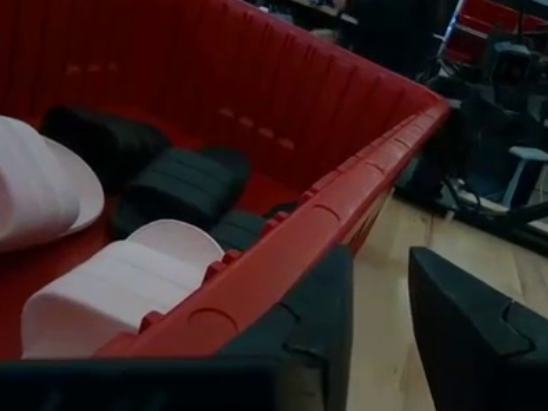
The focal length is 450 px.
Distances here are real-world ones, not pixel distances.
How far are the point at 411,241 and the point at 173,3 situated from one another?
1.478 ft

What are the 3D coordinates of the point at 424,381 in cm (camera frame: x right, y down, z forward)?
(12.8, 15.0, 37.1)

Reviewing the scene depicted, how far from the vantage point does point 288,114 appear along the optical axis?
592 millimetres

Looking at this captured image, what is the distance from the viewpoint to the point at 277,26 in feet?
1.87

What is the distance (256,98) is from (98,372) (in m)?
0.59

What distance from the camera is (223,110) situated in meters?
0.63

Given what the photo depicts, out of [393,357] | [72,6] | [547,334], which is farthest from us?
[72,6]

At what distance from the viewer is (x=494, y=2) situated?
3.23 meters

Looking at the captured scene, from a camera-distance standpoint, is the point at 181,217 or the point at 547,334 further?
the point at 181,217

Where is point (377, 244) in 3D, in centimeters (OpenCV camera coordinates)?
(13.4, 5.0, 56.7)

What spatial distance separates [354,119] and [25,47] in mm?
363

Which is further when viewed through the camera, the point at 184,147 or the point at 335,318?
the point at 184,147

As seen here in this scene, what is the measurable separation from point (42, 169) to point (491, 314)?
0.34 metres

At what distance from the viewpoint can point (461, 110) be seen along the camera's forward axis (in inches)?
21.01

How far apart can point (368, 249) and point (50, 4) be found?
1.426 feet

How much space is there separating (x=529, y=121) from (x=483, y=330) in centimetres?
52.4

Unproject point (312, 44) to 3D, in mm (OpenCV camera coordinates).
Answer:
(49, -203, 559)

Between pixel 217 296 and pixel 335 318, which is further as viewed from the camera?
pixel 217 296

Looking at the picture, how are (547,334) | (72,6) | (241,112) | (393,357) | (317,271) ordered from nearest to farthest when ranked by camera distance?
(547,334) → (317,271) → (393,357) → (72,6) → (241,112)

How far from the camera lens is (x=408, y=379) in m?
0.37

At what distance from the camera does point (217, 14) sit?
1.957 ft

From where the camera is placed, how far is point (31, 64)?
0.50 m

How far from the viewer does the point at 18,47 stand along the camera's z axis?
0.48m
